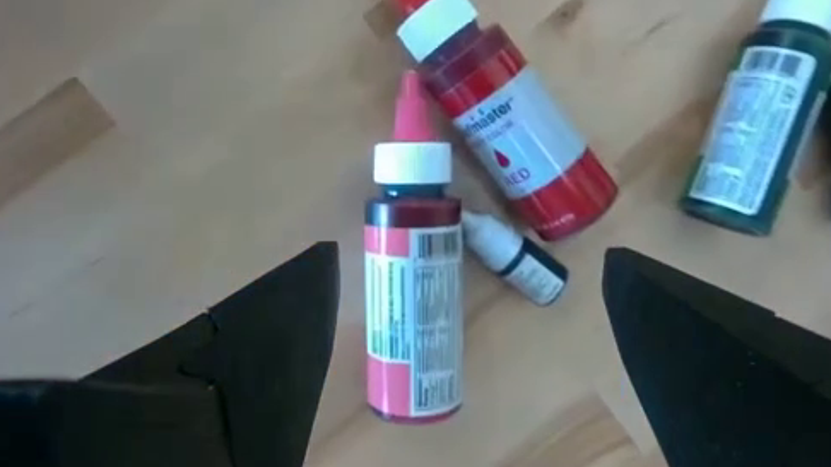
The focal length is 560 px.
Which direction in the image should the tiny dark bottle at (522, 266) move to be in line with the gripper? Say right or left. left
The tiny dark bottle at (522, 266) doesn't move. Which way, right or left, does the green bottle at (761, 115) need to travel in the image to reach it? left
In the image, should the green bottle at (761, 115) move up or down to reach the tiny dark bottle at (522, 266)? down
